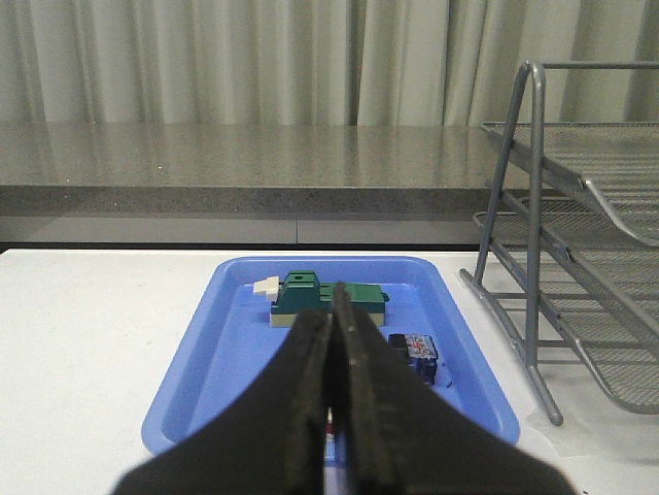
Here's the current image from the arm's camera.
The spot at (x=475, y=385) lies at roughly 15.9 inches from the camera.
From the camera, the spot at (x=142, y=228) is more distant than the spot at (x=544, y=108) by 12.2 inches.
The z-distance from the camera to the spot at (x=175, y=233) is 28.5 inches.
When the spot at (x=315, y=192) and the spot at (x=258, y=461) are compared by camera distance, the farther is the spot at (x=315, y=192).
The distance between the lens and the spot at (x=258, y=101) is 48.5 inches.
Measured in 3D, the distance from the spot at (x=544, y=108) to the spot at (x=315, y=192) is 13.8 inches.
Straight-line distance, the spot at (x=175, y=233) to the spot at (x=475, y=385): 18.9 inches.
